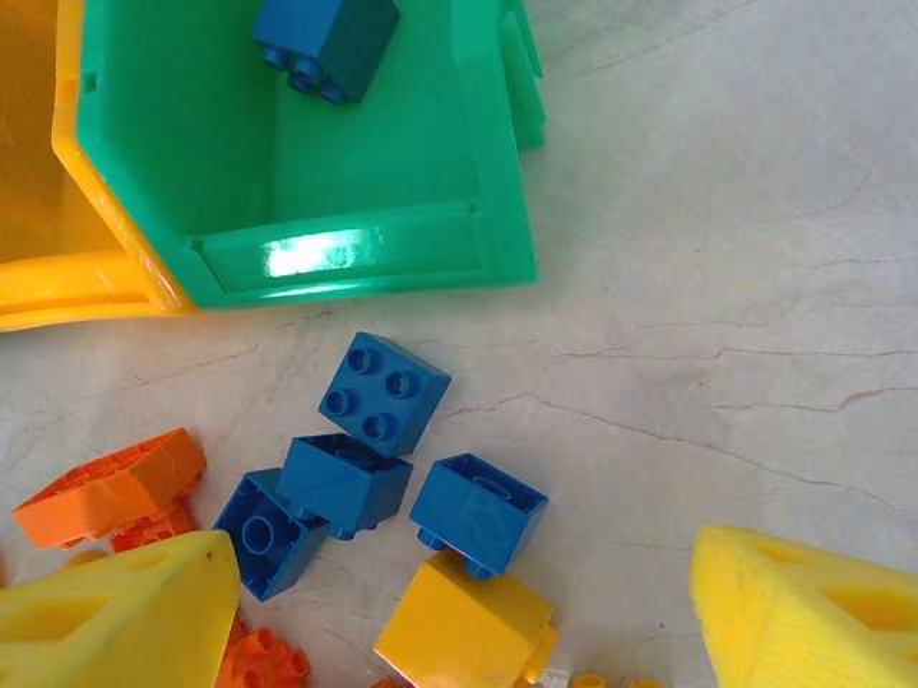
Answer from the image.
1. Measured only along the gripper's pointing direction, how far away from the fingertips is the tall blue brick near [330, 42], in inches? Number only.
5.8
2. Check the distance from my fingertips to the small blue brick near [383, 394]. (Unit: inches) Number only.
3.8
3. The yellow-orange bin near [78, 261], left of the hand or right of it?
left
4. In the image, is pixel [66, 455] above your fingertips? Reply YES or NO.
YES
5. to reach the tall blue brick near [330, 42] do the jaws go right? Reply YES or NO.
NO
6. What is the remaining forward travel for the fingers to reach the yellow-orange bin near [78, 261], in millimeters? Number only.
123
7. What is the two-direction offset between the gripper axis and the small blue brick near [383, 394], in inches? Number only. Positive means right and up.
(-1.0, -0.9)
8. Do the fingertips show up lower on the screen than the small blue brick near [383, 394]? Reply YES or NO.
YES
